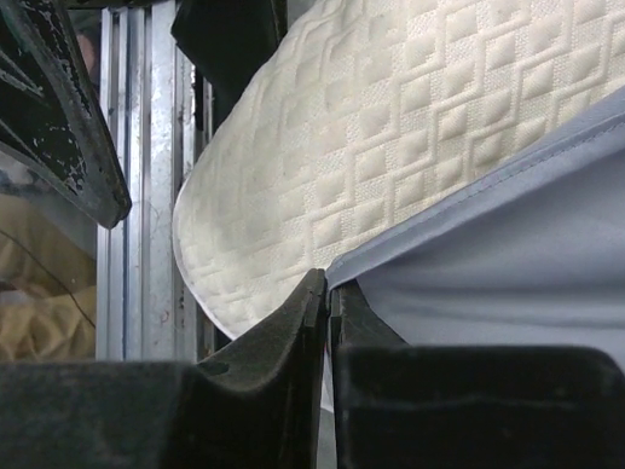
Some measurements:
Work out how far the pillowcase @ (559, 288) is from the camera's viewpoint. Report lengths in inches. Answer in a sentence. -> Measured from the camera, the pillowcase @ (559, 288) is 6.6 inches away.
What is the distance between the camera and the pillow @ (414, 94), in inches? Answer in a sentence. -> The pillow @ (414, 94) appears at a camera distance of 6.2 inches.
Determine the additional camera distance of the surface at (198, 324) over the surface at (435, 225). Report lengths in inches. Answer in a sentence. -> The additional distance from the camera to the surface at (198, 324), beyond the surface at (435, 225), is 7.5 inches.
what depth is the surface at (324, 197) at
Report lengths in inches. Answer in a sentence. -> The surface at (324, 197) is at a depth of 6.6 inches.
